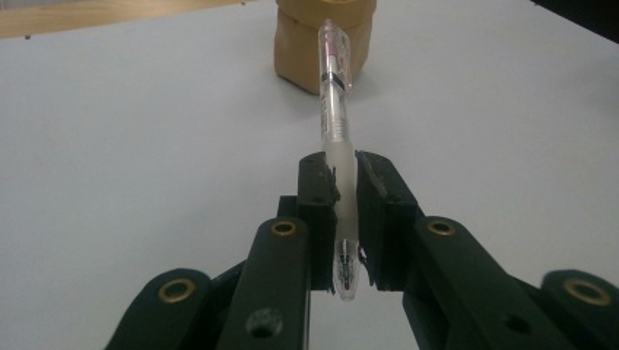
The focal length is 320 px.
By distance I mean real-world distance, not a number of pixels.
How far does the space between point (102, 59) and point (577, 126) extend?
420 mm

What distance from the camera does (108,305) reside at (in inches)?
5.77

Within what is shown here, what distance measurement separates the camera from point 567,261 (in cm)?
18.9

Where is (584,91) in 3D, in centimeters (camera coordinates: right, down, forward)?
(29.2, -8.8, 33.0)

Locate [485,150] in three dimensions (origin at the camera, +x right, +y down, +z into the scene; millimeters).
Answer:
(138, -18, 245)

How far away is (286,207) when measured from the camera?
89mm

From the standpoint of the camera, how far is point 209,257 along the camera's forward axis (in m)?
0.166

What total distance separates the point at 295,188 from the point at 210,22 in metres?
0.223

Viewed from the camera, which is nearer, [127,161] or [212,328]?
[212,328]

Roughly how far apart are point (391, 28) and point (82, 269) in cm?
35.9

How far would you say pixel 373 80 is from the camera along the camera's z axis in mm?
288

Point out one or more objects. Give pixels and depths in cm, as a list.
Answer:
- pen [337, 146]: 10.5 cm

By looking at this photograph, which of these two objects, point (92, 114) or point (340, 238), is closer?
point (340, 238)

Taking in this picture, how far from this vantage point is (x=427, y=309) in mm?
70

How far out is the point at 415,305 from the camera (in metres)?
0.075

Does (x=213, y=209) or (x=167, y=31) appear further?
(x=167, y=31)

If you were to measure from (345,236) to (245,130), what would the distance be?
0.508 feet

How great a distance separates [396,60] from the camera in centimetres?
31.6
